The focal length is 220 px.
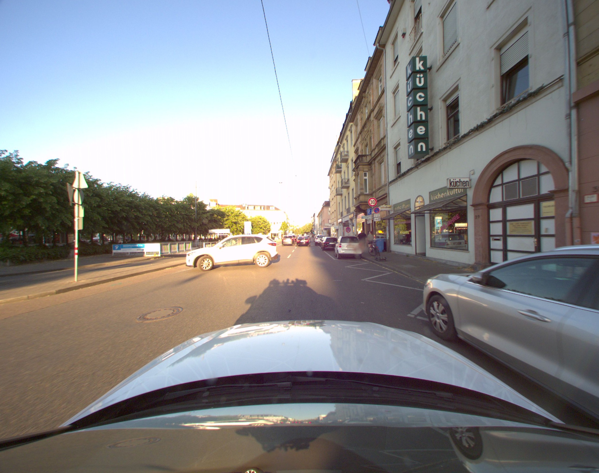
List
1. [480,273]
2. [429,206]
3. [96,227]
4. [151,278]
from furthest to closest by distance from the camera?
[96,227]
[429,206]
[151,278]
[480,273]

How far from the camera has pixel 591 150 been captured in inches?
198

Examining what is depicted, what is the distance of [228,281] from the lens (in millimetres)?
7728

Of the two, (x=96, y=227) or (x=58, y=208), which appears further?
(x=96, y=227)

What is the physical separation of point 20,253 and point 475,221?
82.4 ft

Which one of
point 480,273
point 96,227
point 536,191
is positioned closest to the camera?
point 480,273

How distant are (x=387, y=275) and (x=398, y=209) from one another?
26.5 feet

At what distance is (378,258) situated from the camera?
12747mm

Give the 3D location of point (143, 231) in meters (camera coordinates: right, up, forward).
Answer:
(-19.82, 0.47, 27.73)

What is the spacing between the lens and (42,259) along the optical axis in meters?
15.5

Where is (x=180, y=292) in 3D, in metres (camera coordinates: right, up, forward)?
(-3.54, -1.62, 6.45)

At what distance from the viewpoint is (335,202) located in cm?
4979

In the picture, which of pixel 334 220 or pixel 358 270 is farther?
pixel 334 220

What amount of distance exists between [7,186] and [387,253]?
24111mm

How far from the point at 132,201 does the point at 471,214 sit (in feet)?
104

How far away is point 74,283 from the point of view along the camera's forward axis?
8266 millimetres

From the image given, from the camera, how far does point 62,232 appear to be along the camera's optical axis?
18.3 meters

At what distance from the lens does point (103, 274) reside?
10.3 m

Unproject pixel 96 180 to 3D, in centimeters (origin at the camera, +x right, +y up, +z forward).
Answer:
(-1888, 491, 2039)

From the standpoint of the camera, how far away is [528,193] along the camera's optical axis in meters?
6.73

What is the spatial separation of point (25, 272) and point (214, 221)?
30.2 metres

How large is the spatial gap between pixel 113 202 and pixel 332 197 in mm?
39972

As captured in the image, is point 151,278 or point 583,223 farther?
point 151,278
